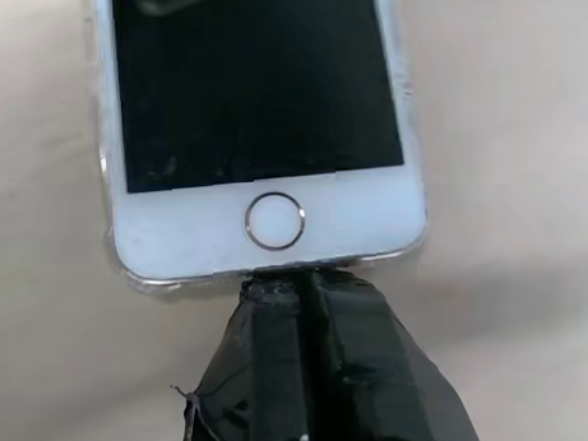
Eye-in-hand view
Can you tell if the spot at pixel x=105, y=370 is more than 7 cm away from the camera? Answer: Yes
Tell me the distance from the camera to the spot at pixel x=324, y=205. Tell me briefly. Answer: 9.4 cm or so.
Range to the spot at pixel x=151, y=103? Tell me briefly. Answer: 9.1 cm, roughly.
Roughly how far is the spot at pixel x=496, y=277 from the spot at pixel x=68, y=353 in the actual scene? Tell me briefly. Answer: They're about 8.7 cm apart.
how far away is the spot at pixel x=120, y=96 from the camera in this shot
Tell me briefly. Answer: Approximately 9.1 cm.
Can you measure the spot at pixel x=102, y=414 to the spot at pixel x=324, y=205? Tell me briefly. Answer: roughly 5.8 cm
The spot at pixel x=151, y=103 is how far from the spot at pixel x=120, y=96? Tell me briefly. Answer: Roughly 0.6 cm in a straight line.
